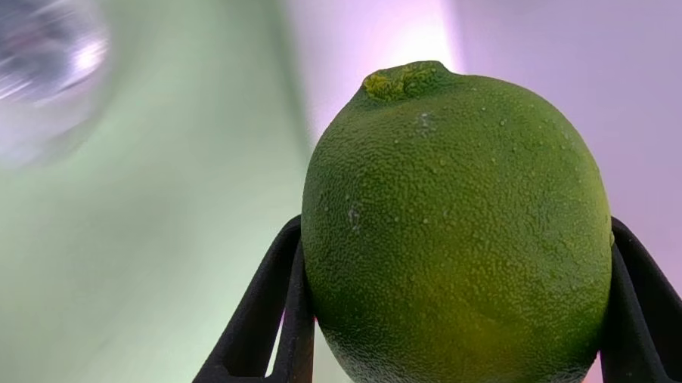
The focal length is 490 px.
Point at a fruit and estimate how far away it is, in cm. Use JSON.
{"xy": [457, 238], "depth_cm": 8.4}
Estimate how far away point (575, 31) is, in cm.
34.6
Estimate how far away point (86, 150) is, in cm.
26.8
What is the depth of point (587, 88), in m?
0.350
